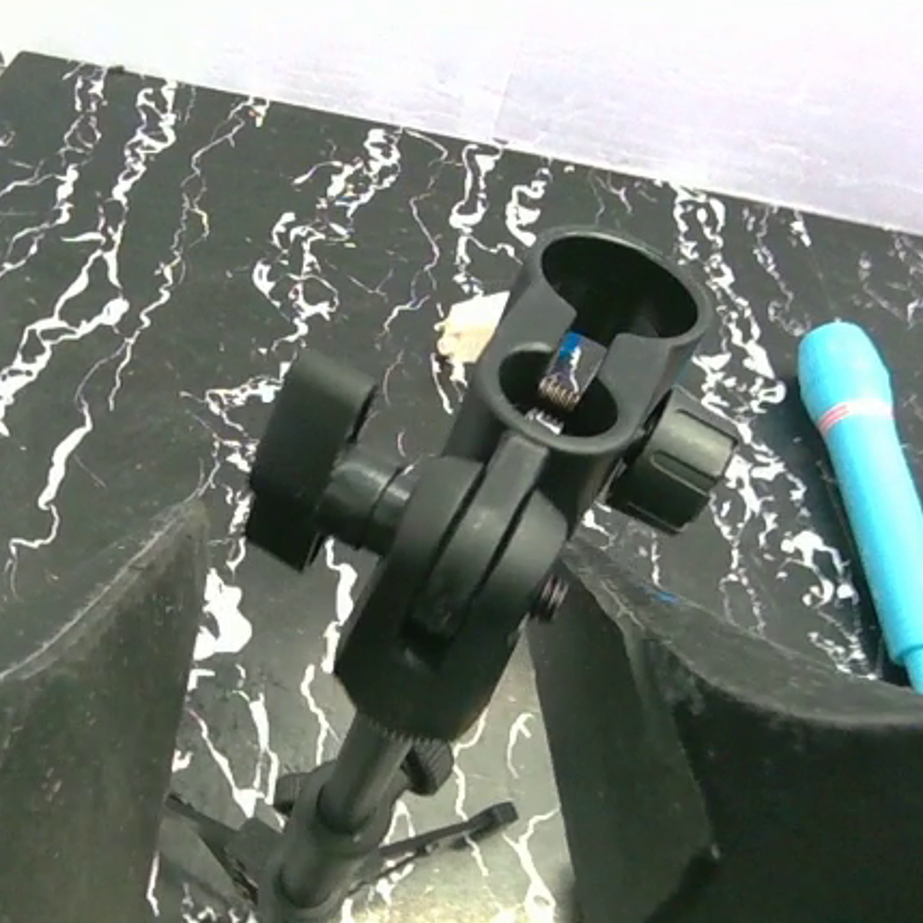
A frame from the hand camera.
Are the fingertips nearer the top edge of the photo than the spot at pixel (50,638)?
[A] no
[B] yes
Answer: [B] yes
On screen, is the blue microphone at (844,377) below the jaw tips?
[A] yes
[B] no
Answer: [B] no
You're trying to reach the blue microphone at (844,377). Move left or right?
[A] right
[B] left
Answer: [A] right
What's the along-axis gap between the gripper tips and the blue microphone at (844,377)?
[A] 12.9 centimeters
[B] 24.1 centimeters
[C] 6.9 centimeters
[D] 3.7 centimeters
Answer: [B] 24.1 centimeters
